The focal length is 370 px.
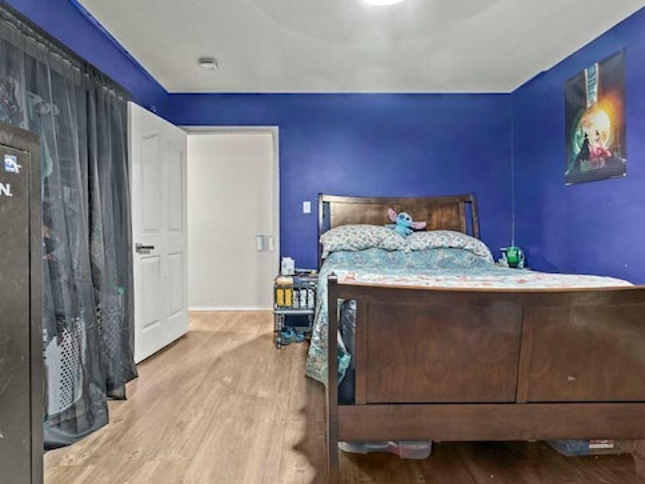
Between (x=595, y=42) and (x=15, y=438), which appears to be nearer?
(x=15, y=438)

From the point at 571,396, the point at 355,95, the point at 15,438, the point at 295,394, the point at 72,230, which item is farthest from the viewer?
the point at 355,95

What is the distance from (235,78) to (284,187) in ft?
3.62

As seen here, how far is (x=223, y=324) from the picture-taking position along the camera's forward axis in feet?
12.7

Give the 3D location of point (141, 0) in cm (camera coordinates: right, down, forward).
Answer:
(-106, -142, 211)

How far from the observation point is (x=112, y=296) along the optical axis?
2.31m

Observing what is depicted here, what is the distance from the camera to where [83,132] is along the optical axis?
207cm

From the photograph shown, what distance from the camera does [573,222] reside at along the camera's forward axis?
116 inches

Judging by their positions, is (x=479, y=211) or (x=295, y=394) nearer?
(x=295, y=394)

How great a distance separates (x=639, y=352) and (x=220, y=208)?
13.0 feet

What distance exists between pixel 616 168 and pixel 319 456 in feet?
8.54

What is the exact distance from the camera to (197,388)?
2.40m

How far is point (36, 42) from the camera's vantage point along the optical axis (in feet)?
5.75

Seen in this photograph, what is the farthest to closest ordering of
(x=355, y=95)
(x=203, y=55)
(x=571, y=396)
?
(x=355, y=95) → (x=203, y=55) → (x=571, y=396)

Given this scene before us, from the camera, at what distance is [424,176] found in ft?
12.3

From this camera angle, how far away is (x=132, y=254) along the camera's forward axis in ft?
8.51

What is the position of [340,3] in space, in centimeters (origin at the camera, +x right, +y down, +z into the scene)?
(10, -141, 213)

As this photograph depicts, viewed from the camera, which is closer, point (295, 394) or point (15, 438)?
point (15, 438)

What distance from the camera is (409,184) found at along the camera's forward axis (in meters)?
3.74

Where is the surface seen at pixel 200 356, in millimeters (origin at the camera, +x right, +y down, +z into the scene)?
(-966, 902, 2952)

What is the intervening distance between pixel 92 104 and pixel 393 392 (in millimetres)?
2265

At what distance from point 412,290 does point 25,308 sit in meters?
1.25

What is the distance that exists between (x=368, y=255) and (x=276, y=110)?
1757 millimetres
